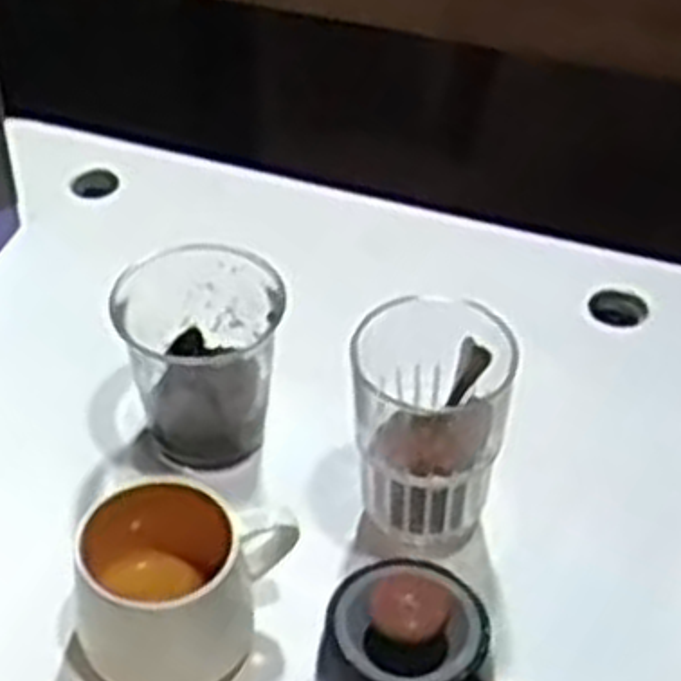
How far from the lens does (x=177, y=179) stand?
982 mm

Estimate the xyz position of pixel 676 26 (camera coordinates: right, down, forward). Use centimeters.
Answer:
(20.8, -19.6, 87.5)

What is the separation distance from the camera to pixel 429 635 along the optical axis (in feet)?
1.905

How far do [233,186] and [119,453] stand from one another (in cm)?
26.0

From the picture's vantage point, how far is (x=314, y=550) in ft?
2.355

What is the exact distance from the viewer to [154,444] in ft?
2.524

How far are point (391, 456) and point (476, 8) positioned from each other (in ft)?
1.268

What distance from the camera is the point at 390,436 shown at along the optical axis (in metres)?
0.649

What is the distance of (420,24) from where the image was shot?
37.50 inches

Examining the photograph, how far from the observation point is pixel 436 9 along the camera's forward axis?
3.061 ft

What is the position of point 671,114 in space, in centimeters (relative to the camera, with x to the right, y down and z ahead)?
(22.6, -15.6, 96.9)

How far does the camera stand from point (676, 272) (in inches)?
34.61

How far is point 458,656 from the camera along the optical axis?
0.579m

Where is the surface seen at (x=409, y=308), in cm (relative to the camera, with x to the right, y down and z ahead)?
(3.4, -1.6, 68.1)
